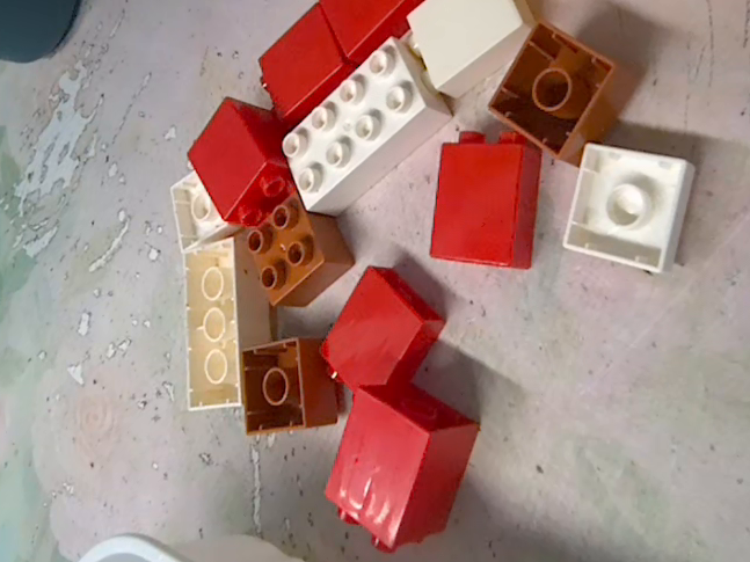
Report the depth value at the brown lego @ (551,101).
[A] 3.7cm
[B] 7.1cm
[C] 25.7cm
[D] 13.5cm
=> C
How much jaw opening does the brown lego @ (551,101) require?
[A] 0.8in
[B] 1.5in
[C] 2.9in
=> B
